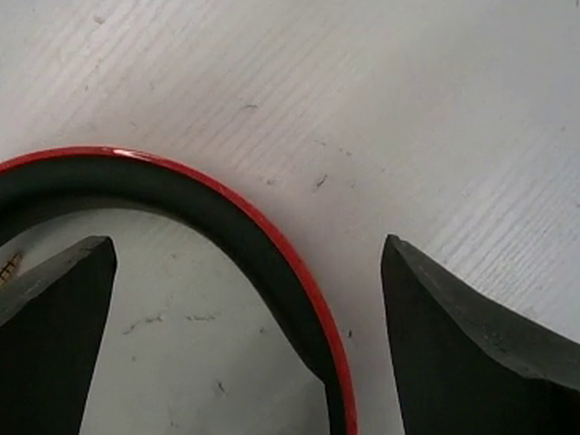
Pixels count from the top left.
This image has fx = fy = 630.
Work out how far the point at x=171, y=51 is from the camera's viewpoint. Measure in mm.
Approx. 226 millimeters
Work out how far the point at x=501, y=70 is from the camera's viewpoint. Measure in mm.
Approx. 216 millimeters
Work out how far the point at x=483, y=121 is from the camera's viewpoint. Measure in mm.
Approx. 217 millimeters
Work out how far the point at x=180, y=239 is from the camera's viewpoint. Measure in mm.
Approx. 229 millimeters
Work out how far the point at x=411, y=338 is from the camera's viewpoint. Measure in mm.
Approx. 126 millimeters
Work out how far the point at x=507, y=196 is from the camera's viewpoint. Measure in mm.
Approx. 218 millimeters
